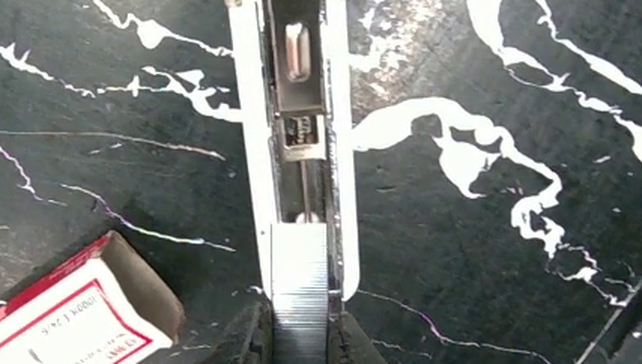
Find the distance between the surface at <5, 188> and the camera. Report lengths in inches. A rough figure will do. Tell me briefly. Depth: 7 inches.
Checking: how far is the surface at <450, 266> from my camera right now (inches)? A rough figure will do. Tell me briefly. Roughly 8 inches.
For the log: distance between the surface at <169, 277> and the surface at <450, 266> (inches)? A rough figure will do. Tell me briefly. About 4 inches apart.
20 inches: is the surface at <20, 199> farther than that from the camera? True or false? false
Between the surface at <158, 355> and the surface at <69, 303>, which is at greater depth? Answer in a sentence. The surface at <158, 355> sits farther back.
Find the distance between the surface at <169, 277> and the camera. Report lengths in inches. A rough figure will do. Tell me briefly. 8 inches.
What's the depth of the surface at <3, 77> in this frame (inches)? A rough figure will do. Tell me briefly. Maybe 7 inches.
